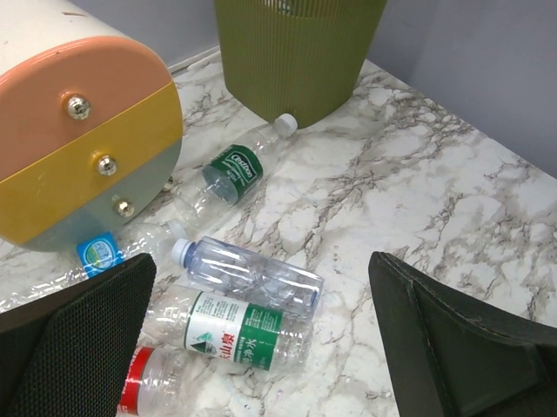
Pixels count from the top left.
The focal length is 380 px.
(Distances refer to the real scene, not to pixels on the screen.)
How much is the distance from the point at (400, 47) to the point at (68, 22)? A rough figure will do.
61 cm

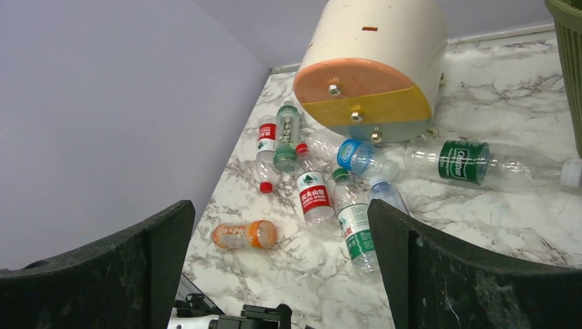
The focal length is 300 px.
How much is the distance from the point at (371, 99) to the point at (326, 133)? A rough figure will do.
28 cm

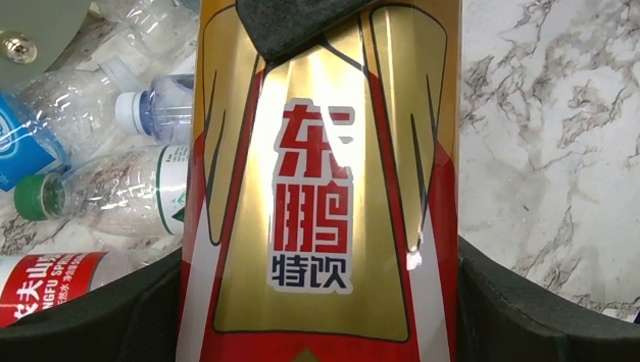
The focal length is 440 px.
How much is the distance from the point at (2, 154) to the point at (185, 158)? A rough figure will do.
12 cm

